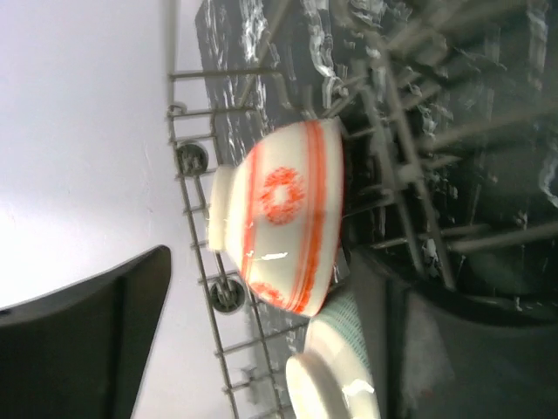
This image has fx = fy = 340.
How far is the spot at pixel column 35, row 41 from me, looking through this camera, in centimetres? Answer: Roughly 46.2 centimetres from the viewpoint.
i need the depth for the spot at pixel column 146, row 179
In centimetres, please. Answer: 57.0 centimetres from the camera.
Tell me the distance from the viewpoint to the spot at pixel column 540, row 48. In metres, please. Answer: Depth: 0.105 metres.
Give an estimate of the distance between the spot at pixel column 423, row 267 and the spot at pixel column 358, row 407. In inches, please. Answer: Estimated: 2.8 inches.
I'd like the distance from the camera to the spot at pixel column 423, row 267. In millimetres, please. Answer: Roughly 166 millimetres.
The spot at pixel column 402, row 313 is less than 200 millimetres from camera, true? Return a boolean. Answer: true
